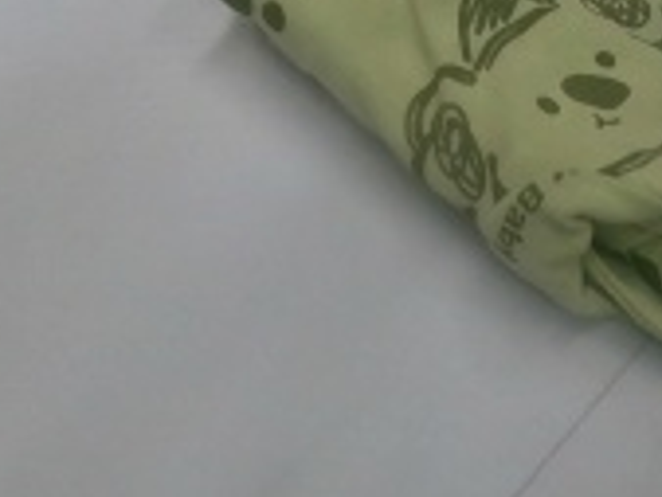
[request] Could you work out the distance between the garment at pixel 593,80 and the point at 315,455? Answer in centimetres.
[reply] 11.4
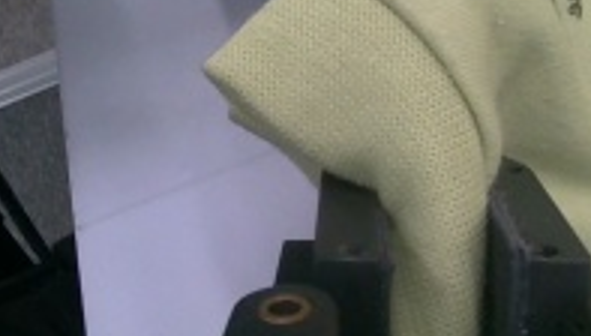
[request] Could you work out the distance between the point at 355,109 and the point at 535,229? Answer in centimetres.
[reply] 3.1
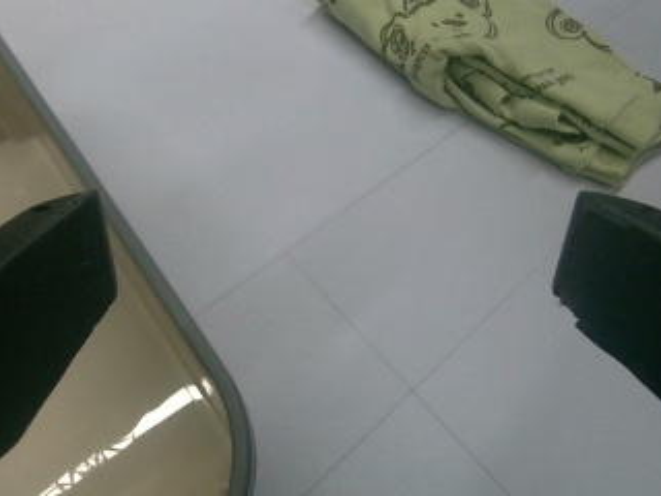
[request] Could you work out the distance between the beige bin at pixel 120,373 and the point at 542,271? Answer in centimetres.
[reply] 21.7
